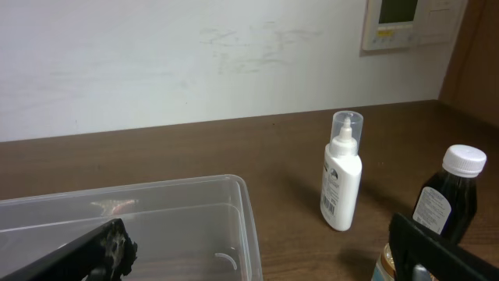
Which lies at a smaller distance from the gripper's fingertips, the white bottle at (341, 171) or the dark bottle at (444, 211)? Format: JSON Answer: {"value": "white bottle"}
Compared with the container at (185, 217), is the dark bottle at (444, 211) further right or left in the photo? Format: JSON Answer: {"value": "right"}
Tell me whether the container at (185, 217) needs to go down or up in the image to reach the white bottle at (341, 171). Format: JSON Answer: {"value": "up"}
